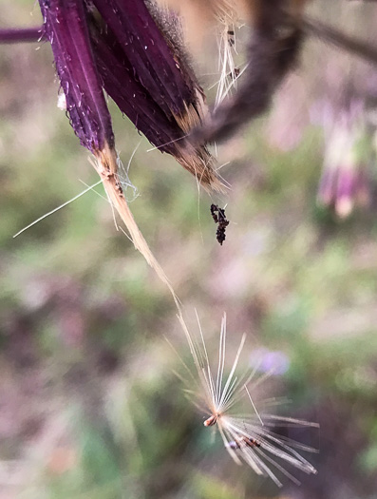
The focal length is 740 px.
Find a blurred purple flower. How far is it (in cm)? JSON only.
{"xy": [346, 160], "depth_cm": 8.3}
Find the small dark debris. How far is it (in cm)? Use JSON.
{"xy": [219, 221], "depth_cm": 4.9}
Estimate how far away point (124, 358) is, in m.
0.099
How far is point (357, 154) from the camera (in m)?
0.081
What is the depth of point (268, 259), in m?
0.100
